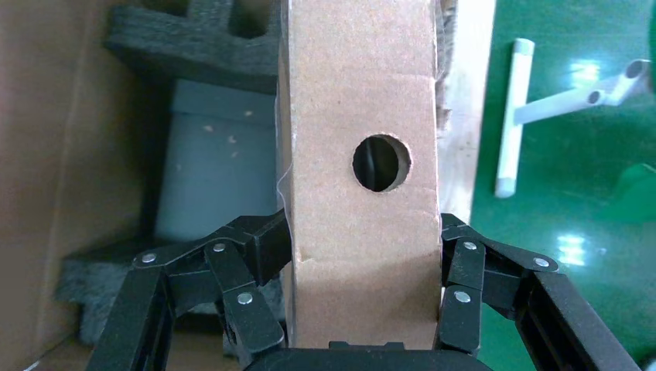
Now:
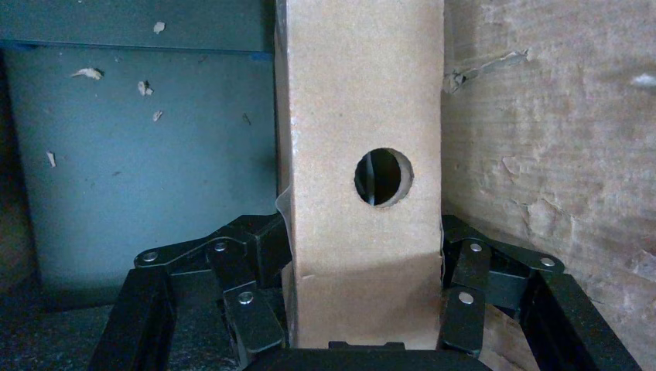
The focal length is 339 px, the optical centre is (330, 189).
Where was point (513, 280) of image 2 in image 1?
on the gripper
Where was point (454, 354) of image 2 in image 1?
on the gripper
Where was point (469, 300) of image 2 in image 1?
on the gripper
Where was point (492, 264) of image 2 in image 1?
on the gripper
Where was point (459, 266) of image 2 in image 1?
on the gripper
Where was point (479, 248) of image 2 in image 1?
on the gripper
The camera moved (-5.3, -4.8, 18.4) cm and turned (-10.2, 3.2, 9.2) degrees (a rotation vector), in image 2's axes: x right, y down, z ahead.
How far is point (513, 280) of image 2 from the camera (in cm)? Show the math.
In image 1: it moves with the camera, so can't triangulate
Depth by eye ~ 10.6 cm
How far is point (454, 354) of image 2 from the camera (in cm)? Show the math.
In image 1: it moves with the camera, so can't triangulate
Depth by eye ~ 6.8 cm
